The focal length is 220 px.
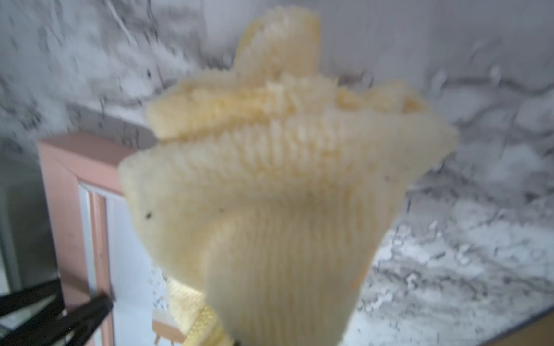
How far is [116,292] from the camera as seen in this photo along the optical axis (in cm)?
15.0

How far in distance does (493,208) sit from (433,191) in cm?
2.8

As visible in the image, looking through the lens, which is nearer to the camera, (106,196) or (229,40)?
(229,40)

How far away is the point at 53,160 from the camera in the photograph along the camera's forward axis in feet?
0.352

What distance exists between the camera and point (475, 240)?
10.9 cm

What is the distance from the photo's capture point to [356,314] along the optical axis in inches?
5.31

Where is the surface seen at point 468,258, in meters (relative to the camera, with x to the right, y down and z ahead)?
(0.099, 0.041, 0.113)

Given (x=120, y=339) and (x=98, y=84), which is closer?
(x=98, y=84)

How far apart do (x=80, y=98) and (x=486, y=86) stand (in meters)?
0.190

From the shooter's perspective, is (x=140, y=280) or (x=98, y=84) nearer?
(x=98, y=84)

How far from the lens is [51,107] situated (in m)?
0.121

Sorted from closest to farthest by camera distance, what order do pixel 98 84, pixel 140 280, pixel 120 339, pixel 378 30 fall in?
pixel 378 30 → pixel 98 84 → pixel 140 280 → pixel 120 339

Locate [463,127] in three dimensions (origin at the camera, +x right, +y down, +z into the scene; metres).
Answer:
(0.078, -0.018, 0.092)

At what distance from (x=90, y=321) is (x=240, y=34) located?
0.184 m

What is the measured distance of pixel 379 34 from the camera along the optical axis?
0.085 metres

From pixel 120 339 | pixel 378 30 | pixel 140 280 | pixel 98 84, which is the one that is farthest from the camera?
pixel 120 339

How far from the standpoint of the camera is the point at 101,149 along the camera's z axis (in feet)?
0.369

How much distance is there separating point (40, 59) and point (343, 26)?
152mm

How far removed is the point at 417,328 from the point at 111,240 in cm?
19.2

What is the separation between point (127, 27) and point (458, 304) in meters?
0.217

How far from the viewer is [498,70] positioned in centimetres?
8.3

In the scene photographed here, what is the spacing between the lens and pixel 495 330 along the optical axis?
0.125 metres

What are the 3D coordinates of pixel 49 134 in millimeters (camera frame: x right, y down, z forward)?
(-134, -21, 127)
